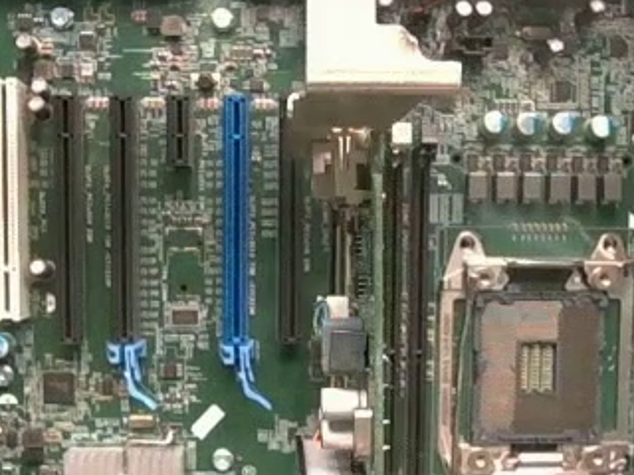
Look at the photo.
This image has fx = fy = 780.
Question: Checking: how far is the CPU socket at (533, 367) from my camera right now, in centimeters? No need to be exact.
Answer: about 30cm

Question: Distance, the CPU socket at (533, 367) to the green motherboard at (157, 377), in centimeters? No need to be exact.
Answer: about 14cm

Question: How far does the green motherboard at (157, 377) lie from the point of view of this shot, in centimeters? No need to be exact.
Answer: about 29cm

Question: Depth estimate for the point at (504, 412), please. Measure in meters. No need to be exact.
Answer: about 0.30m

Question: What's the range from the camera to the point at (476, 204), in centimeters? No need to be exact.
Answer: about 30cm

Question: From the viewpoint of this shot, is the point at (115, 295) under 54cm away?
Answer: yes

